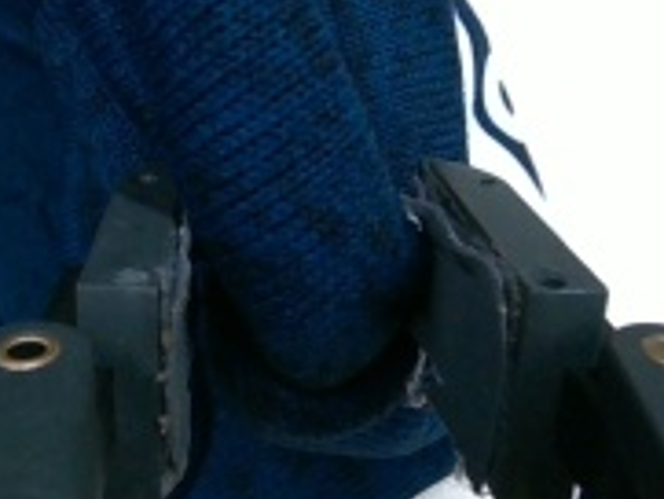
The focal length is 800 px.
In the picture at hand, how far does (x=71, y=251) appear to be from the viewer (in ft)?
0.535

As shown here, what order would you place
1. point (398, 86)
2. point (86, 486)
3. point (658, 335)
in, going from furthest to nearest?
point (398, 86) → point (658, 335) → point (86, 486)

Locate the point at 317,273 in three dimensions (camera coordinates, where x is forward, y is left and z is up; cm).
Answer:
(9.0, 0.2, -0.3)

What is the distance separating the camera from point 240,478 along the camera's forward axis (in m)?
0.157

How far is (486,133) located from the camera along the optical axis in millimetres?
200

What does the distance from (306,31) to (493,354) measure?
1.51 inches

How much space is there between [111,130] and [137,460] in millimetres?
45

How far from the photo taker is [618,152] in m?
0.206

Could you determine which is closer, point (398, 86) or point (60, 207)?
point (398, 86)

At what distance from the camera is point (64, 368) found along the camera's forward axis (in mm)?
64

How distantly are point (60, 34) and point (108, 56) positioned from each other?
0.014 meters

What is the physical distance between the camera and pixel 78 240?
162mm

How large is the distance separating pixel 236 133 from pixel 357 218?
0.016m

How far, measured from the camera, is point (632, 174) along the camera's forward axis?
0.671 ft

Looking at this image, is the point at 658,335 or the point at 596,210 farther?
the point at 596,210

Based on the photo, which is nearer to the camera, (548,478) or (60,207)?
(548,478)

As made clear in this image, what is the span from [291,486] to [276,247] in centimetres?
8.3

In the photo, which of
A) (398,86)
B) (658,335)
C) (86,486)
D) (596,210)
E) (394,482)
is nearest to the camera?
(86,486)

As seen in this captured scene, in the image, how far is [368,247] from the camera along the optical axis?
0.090 metres

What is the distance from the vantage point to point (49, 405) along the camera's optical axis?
6.1 centimetres

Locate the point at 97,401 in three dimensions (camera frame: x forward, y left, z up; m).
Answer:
(0.064, 0.019, -0.012)

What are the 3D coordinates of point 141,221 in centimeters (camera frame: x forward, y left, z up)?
(8.3, 2.0, 0.3)

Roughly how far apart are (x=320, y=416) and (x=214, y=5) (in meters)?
0.052
